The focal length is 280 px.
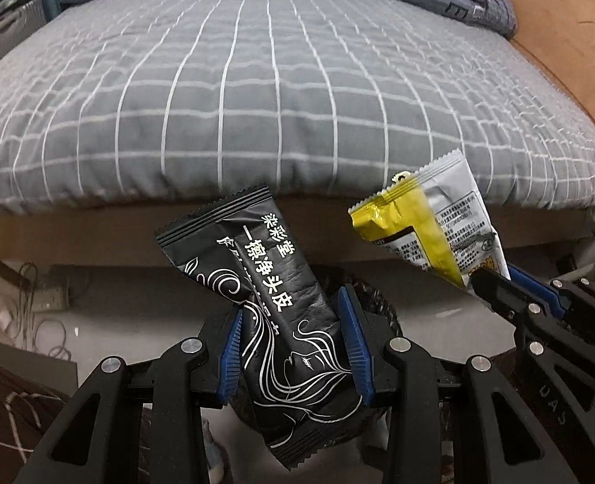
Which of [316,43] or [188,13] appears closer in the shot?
[316,43]

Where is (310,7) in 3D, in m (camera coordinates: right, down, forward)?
(0.028, -0.460, 0.398)

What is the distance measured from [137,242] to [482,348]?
89.7 cm

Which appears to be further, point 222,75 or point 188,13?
point 188,13

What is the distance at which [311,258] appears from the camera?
16.60 inches

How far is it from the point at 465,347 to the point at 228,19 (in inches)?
37.13

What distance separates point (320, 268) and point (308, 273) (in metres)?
0.314

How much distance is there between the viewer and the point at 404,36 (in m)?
0.370

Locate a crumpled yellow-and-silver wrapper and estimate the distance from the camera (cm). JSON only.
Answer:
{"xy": [426, 226], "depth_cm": 13.4}

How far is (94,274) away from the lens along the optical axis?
2.031 feet

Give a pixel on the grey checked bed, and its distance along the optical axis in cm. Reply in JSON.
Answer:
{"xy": [278, 91], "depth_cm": 21.5}

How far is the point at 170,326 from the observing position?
1.958 feet

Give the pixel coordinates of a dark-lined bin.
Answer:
(380, 307)

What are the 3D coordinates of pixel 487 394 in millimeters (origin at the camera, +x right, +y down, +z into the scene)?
(51, 41, 52)

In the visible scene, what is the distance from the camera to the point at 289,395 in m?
0.099

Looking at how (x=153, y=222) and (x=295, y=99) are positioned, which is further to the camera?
(x=153, y=222)

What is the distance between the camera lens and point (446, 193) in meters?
0.126

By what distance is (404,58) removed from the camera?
1.030 ft

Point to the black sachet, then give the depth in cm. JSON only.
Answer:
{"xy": [270, 298], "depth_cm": 11.7}

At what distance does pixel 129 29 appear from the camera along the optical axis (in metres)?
0.287

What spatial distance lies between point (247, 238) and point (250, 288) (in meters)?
0.024
